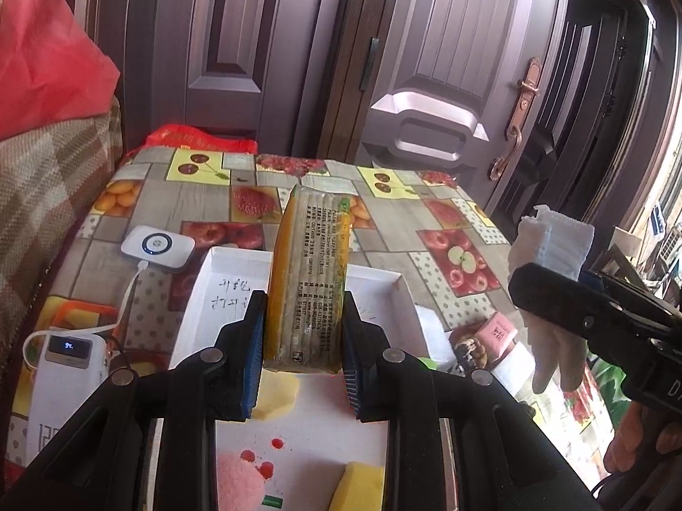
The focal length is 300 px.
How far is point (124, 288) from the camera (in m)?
0.31
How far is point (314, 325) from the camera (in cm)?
10.0
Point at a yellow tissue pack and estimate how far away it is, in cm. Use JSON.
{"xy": [302, 336], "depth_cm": 9.8}
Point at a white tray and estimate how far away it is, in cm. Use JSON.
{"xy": [321, 433], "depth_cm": 23.1}
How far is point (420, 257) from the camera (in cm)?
47.6
